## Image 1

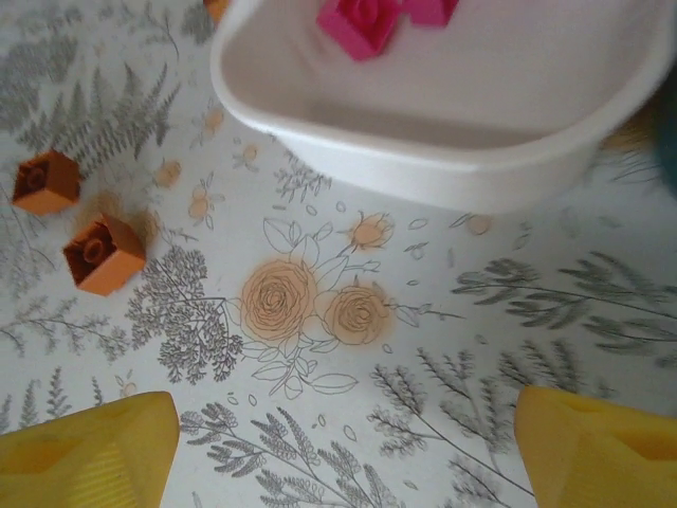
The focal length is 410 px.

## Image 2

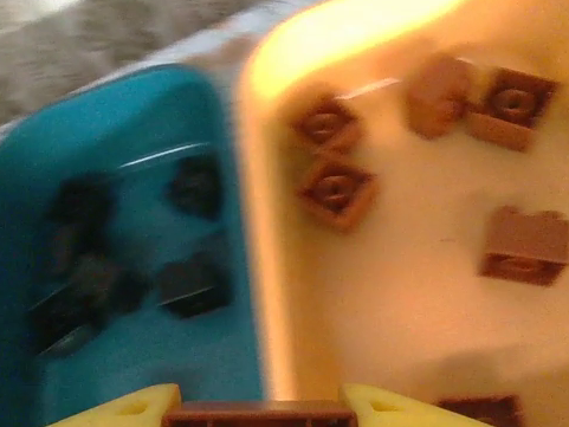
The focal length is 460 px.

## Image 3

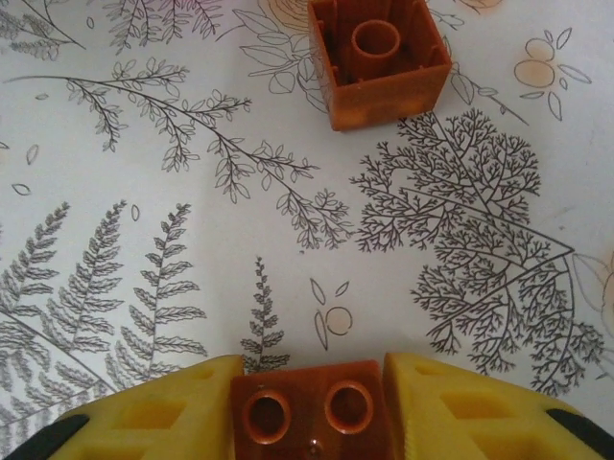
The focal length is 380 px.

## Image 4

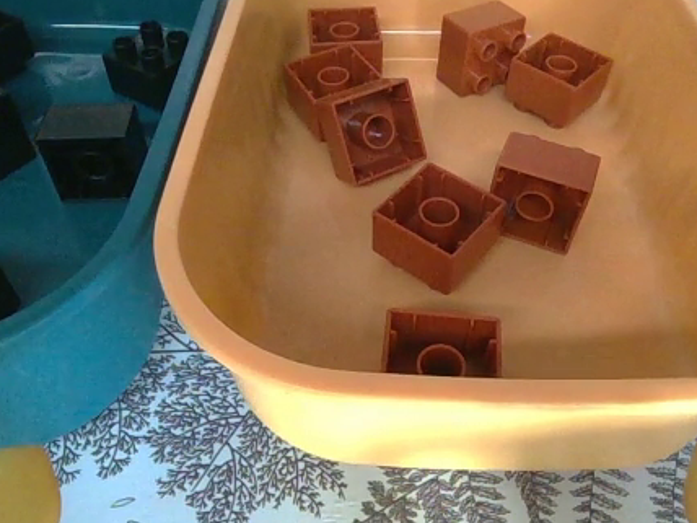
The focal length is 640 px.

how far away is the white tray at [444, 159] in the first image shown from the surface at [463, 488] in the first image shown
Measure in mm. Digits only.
115

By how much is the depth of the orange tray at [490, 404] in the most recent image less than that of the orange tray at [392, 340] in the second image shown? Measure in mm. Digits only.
105

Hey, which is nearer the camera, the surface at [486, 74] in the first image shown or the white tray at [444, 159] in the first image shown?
white tray at [444, 159] in the first image shown

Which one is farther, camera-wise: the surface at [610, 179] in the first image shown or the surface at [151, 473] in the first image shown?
surface at [610, 179] in the first image shown

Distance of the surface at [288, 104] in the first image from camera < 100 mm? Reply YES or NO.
NO

